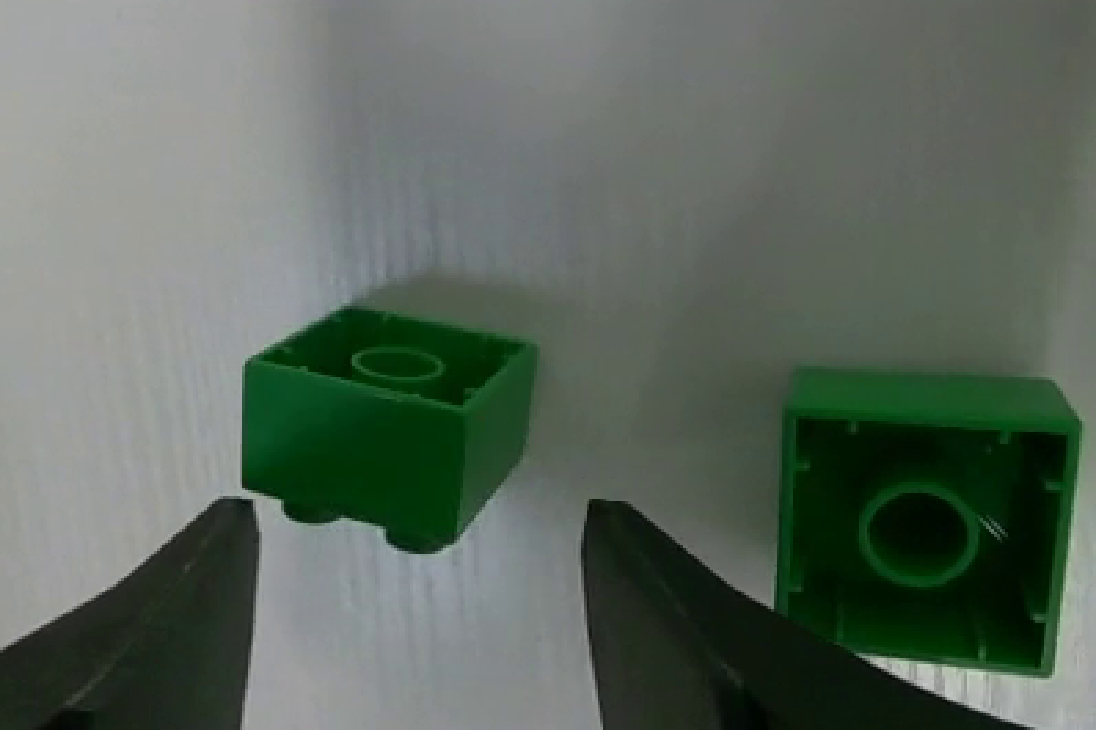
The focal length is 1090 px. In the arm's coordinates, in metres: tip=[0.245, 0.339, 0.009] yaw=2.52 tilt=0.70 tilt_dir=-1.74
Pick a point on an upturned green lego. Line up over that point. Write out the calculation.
Upturned green lego: pixel (386, 417)
Where the gripper would land: (418, 526)
Offset right in the picture ~ -0.001 m
Offset up in the picture ~ 0.017 m
Picture right, in the arm's axes = (cos(yaw), sin(yaw)) = (cos(2.52), sin(2.52)) = (-0.813, 0.582)
Picture up, in the arm's axes = (-sin(yaw), cos(yaw)) = (-0.582, -0.813)
Move = offset right * picture right + offset up * picture up = -0.001 * (-0.813, 0.582) + 0.017 * (-0.582, -0.813) = (-0.009, -0.014) m
Target = tip + move = (0.245, 0.339) + (-0.009, -0.014) = (0.236, 0.325) m
Length of the move = sqrt((-0.009)**2 + (-0.014)**2) = 0.017 m
Lined up already (within 0.02 m)? 0.017 < 0.02, so yes
